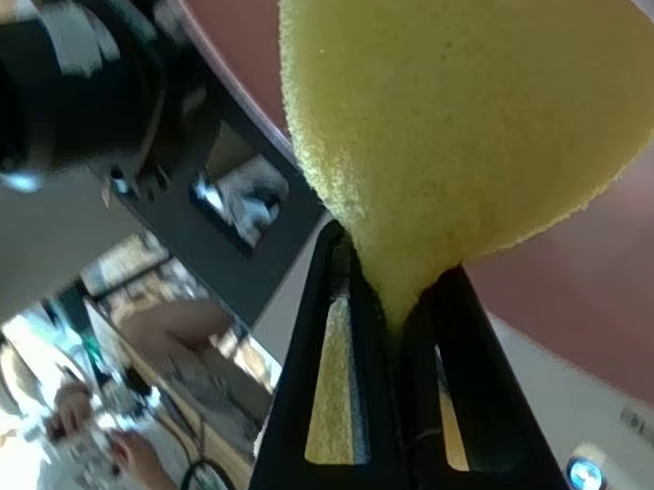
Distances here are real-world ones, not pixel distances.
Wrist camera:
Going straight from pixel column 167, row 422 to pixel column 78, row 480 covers 0.34 m.
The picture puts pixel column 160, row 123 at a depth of 0.40 m.
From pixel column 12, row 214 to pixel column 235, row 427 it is 0.63 m.
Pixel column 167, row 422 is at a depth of 1.71 m.
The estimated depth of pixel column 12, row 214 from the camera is 1.38 m.
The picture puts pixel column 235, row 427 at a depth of 1.61 m.
